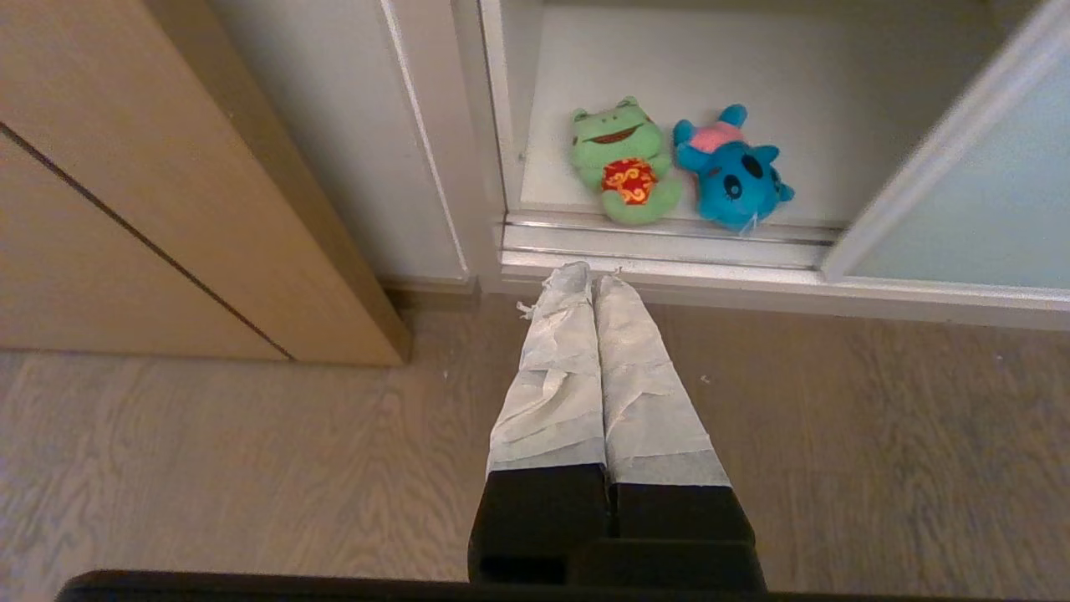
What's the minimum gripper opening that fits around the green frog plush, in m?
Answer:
Best guess: 0.118 m.
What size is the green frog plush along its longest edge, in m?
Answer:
Best guess, 0.166 m.
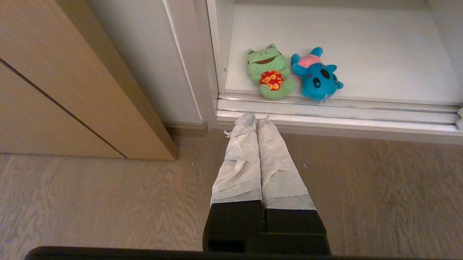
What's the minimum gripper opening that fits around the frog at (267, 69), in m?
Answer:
Best guess: 0.120 m.
